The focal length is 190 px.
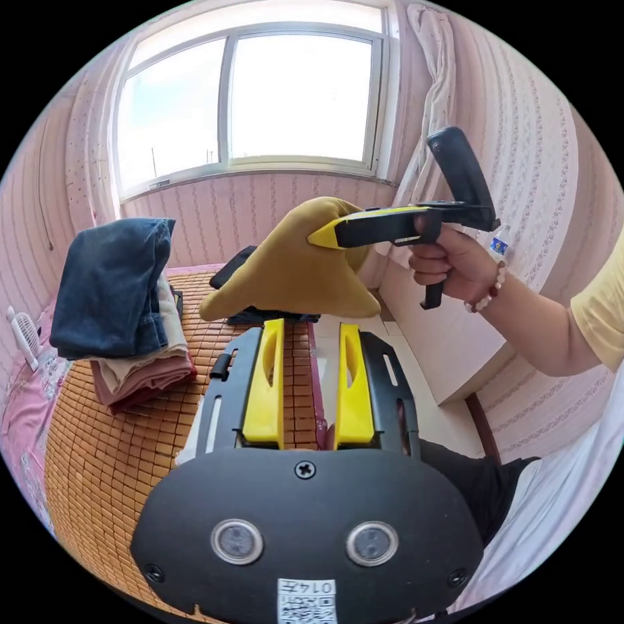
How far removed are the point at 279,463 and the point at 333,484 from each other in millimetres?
17

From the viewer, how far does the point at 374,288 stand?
5.381 feet

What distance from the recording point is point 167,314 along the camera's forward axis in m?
0.289

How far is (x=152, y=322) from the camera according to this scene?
0.245m

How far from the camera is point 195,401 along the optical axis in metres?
0.303

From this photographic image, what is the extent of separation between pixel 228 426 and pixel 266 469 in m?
0.024

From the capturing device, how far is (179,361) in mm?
281

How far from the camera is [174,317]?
296mm

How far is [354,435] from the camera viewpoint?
2.30 inches

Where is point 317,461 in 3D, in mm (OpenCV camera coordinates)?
(1, 44, 45)

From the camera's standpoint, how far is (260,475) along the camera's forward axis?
41mm

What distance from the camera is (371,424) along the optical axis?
0.062 m

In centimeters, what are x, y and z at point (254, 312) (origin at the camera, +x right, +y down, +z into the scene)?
(-14.3, 0.0, 46.5)

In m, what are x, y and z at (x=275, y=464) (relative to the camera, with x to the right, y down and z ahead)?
(-0.011, 0.044, 0.044)
